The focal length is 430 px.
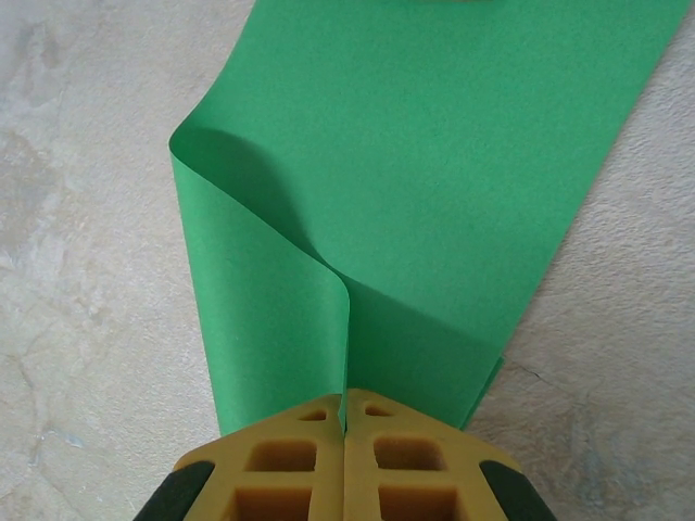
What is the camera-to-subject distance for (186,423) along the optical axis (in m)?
0.118

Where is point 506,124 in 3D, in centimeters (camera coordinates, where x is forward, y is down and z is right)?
(8.5, -2.7, 3.2)

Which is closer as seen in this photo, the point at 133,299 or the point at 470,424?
the point at 470,424

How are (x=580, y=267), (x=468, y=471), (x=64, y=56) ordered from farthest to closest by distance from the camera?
(x=64, y=56) → (x=580, y=267) → (x=468, y=471)

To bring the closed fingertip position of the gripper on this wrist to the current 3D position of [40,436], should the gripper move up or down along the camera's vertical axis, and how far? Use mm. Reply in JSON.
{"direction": "down", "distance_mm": 27}

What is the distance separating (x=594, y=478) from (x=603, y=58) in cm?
7.8

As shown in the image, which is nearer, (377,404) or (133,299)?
(377,404)

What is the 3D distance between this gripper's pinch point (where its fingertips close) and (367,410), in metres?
0.013

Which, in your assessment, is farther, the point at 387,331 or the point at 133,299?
the point at 133,299

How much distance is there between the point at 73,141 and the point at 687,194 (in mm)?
174

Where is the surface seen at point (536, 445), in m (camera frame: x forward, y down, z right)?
(0.082, 0.036, 0.037)

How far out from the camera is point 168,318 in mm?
124

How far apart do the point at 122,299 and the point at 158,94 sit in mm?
64

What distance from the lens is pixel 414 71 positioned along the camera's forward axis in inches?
3.66

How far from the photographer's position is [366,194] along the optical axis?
0.096 m

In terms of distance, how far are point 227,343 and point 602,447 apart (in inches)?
3.30

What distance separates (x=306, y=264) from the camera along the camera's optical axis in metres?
0.102

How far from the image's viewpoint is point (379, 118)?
0.096 metres

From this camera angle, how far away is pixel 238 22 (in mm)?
121

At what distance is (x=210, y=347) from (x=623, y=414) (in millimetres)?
94

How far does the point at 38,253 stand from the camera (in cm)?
15.1

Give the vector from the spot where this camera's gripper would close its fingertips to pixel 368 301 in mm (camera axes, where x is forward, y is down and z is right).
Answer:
(1, -24, 5)

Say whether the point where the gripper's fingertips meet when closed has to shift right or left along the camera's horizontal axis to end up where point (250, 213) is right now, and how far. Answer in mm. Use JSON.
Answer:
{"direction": "left", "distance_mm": 25}

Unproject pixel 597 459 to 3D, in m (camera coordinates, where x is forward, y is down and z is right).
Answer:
(0.078, 0.037, 0.047)

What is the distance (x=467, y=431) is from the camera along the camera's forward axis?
0.087 metres

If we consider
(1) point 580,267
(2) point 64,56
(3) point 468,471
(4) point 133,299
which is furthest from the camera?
(2) point 64,56

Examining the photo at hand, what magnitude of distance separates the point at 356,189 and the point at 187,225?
0.051 m
